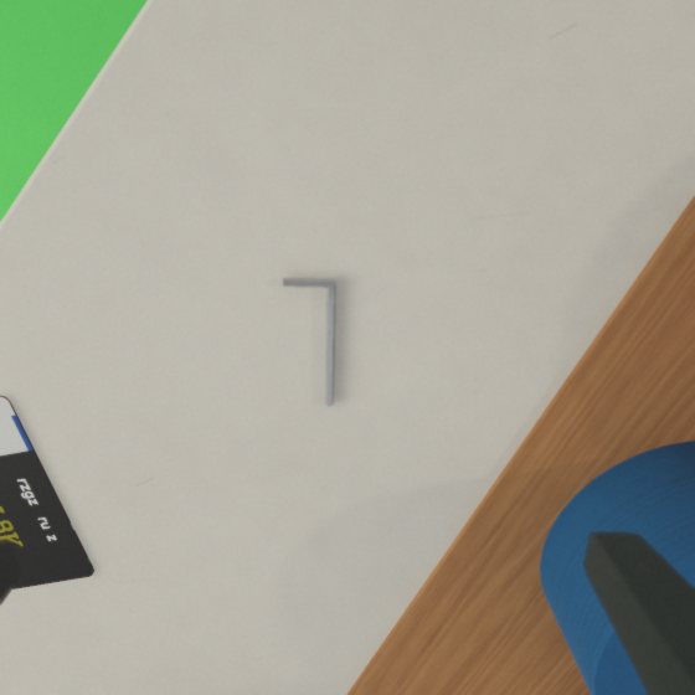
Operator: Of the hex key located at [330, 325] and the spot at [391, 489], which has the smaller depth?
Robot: hex key located at [330, 325]
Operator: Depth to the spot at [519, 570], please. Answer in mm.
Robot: 211
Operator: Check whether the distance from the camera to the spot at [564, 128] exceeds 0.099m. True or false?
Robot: True
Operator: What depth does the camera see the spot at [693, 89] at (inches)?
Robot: 5.8
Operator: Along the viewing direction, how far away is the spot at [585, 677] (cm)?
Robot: 17.6
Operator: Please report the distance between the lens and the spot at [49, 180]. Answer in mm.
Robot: 152
